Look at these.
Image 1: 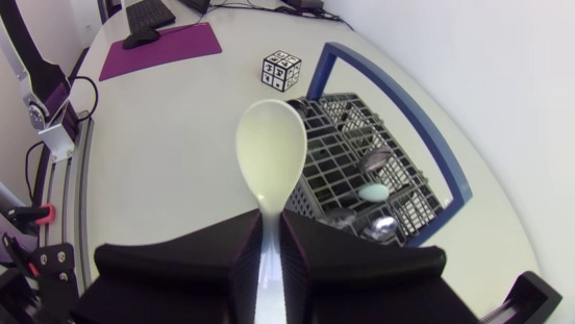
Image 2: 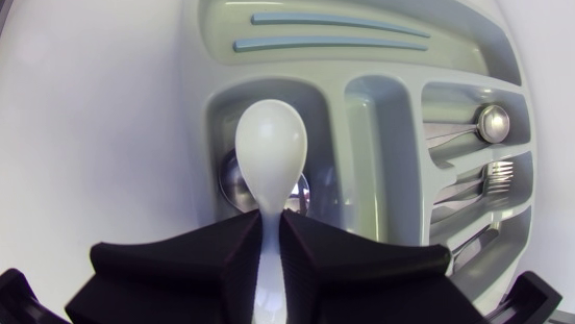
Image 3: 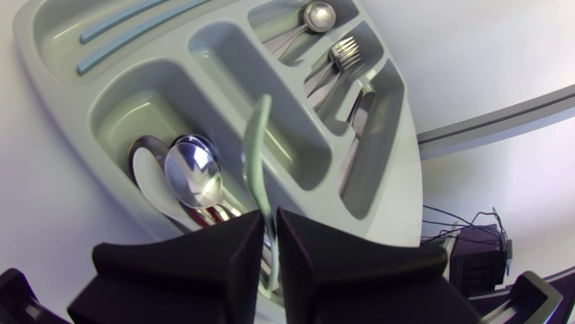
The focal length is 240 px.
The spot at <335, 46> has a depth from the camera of 27.9 centimetres.
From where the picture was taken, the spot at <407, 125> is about 45.9 centimetres away.
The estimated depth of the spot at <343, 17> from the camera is 27.7 centimetres.
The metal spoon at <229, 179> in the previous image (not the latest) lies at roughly 11.5 centimetres from the camera.
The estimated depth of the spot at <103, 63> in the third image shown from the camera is 10.6 centimetres.
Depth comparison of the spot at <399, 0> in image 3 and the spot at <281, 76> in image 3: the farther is the spot at <399, 0> in image 3.
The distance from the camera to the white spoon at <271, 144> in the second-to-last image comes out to 9.9 centimetres.
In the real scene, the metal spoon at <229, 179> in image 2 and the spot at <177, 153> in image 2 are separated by 3.9 centimetres, point to point.
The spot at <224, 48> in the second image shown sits 13.2 centimetres from the camera.
